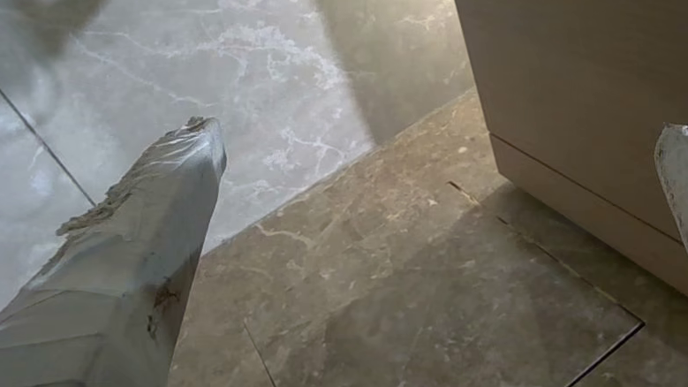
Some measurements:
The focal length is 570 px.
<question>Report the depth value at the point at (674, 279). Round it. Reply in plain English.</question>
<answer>Measured from the camera, the point at (674, 279) is 19 inches away.</answer>
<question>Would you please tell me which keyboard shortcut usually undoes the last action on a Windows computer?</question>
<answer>Ctrl + Z</answer>
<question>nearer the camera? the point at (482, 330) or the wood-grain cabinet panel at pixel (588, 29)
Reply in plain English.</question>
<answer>Depth-wise, of the point at (482, 330) and the wood-grain cabinet panel at pixel (588, 29), the nearer is the wood-grain cabinet panel at pixel (588, 29).</answer>
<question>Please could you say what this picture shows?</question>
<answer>It shows a veined stone-look floor beside a brown panelled surface, seen past the worn fingers of a gripper.</answer>
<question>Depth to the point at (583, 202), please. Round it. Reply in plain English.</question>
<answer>The scene depth at the point at (583, 202) is 21 inches.</answer>
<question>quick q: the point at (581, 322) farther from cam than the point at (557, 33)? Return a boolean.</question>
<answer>true</answer>
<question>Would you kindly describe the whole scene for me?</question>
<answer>The view looks down at a floor with veined, marble-look tiles, partly pale grey and partly brown. A worn, wrapped gripper finger reaches in from the left, and the edge of another shows at the right. A flat brown panelled surface stands at the upper right, with a shadow along its base.</answer>
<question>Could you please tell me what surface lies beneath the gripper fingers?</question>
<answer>A tiled, marble-look floor</answer>
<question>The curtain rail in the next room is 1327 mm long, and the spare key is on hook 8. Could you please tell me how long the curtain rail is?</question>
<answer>The curtain rail is 1327 mm long.</answer>
